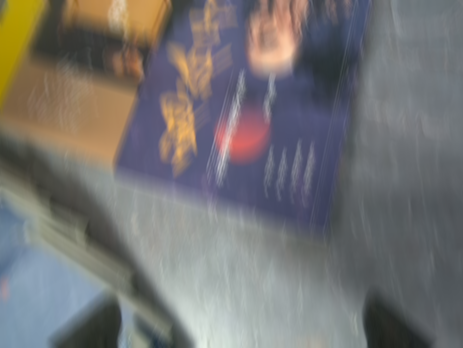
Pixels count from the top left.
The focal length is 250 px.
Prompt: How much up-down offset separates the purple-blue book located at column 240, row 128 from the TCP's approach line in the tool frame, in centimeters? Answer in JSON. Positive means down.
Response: {"down_cm": -3}

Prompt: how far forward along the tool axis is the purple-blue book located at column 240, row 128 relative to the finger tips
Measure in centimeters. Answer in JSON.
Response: {"value_cm": 11}

